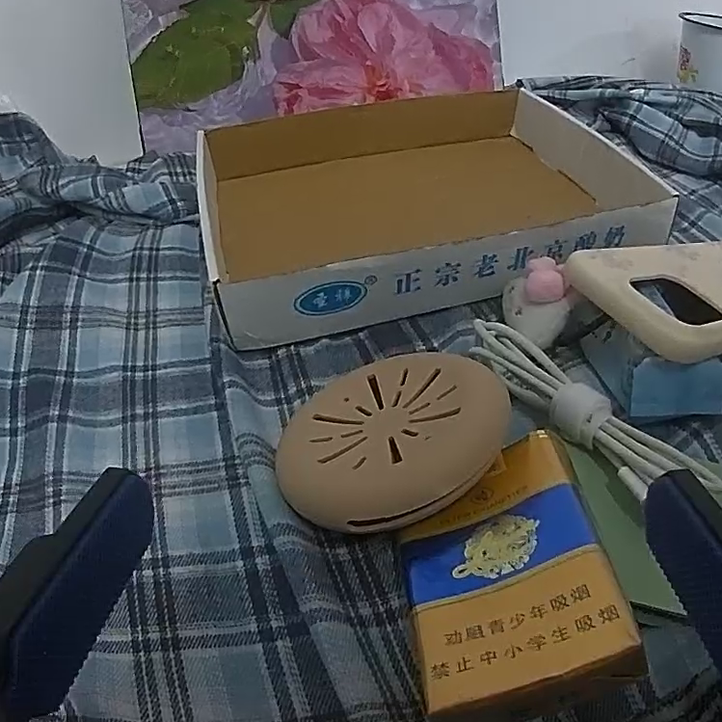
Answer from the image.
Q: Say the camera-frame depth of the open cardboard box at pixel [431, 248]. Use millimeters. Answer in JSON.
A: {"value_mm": 249}
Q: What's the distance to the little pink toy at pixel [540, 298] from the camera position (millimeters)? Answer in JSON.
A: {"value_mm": 240}
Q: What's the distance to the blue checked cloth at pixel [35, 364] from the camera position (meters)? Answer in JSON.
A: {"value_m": 0.246}
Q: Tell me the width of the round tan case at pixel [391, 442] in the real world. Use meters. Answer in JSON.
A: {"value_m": 0.078}
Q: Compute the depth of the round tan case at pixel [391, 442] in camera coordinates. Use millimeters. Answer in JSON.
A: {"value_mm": 179}
